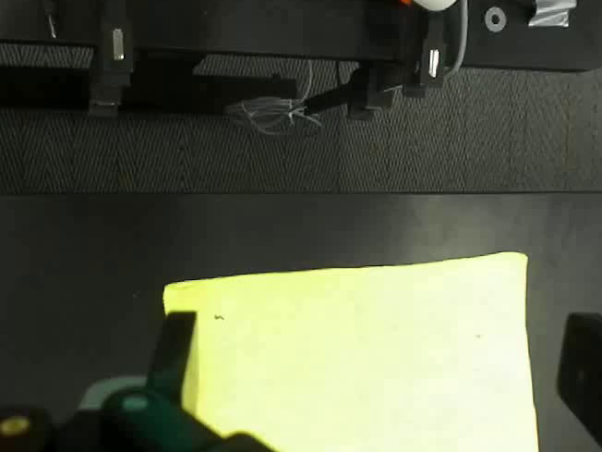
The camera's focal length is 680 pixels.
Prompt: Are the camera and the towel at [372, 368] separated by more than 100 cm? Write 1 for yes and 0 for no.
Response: 0

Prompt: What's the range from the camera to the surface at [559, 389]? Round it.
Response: The surface at [559, 389] is at a depth of 17 cm.

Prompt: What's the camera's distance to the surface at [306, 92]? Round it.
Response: Judging by eye, the surface at [306, 92] is 134 cm from the camera.

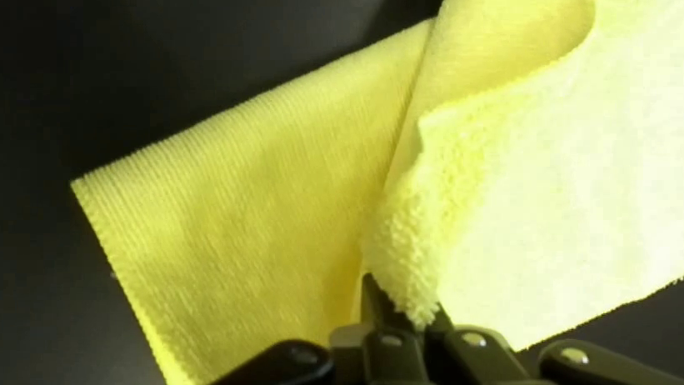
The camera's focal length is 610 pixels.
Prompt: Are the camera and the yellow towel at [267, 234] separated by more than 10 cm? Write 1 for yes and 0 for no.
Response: 1

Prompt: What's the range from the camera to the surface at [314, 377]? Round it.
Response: The surface at [314, 377] is at a depth of 12 cm.

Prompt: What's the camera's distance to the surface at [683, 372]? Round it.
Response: Judging by eye, the surface at [683, 372] is 31 cm from the camera.

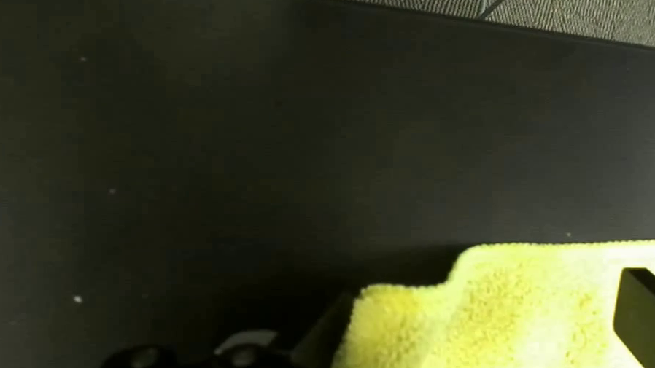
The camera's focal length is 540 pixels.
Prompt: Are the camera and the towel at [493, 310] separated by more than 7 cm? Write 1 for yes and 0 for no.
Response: 1

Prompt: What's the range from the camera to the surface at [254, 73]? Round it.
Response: The surface at [254, 73] is at a depth of 15 cm.

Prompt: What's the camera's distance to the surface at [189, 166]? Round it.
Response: Judging by eye, the surface at [189, 166] is 15 cm from the camera.

